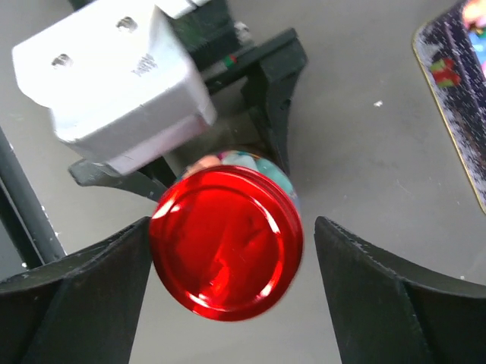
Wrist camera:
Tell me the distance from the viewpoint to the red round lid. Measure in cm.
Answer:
~11.9 cm
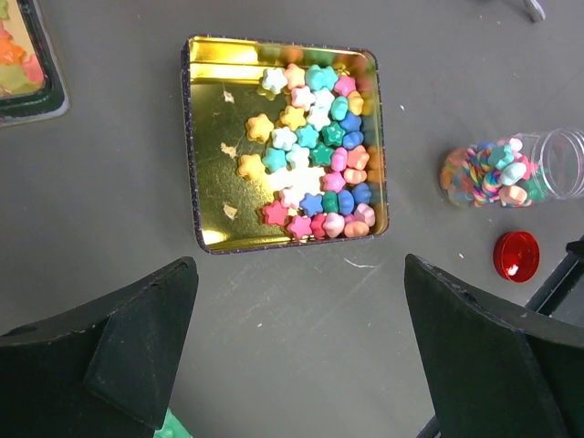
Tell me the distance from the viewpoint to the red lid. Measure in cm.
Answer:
~44.2 cm
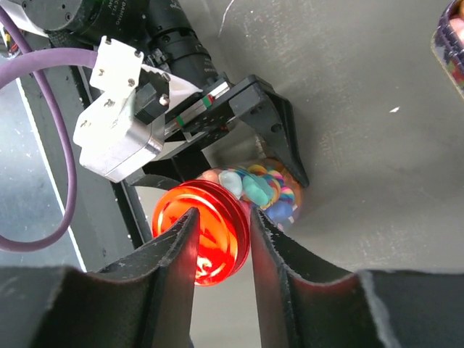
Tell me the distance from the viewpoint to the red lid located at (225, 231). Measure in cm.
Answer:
~15.5 cm
